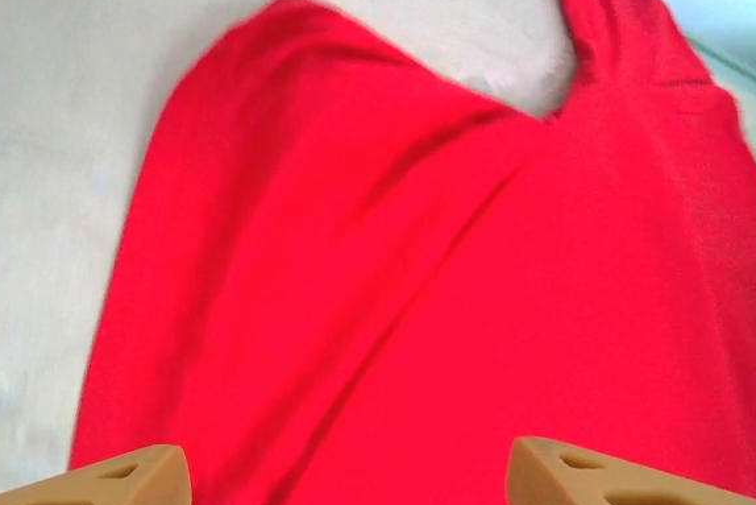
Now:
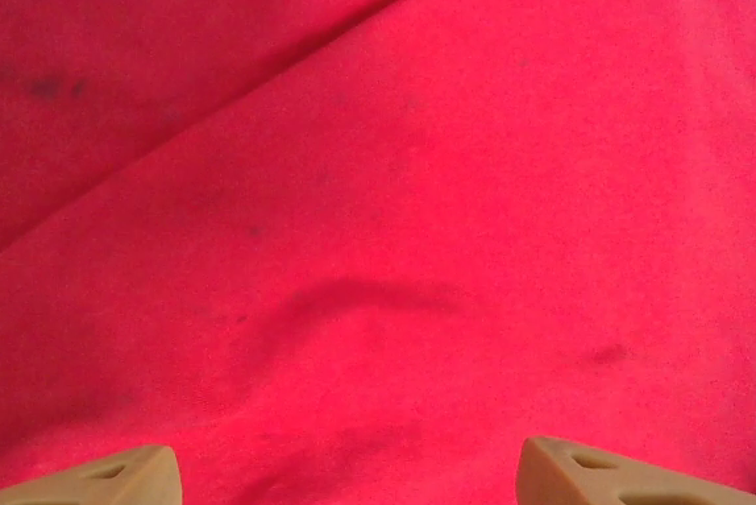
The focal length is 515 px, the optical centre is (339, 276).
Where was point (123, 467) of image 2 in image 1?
on the gripper
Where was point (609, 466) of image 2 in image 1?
on the gripper
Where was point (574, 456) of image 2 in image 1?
on the gripper
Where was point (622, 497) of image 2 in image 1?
on the gripper
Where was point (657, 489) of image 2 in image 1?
on the gripper
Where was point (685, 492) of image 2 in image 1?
on the gripper
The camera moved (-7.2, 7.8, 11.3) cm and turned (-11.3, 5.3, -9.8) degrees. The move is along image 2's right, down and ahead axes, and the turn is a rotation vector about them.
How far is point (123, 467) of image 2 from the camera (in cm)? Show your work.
Match in image 1: it moves with the camera, so can't triangulate
Estimated depth ≈ 8.2 cm
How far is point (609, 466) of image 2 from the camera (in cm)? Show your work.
Match in image 1: it moves with the camera, so can't triangulate
Estimated depth ≈ 7.8 cm
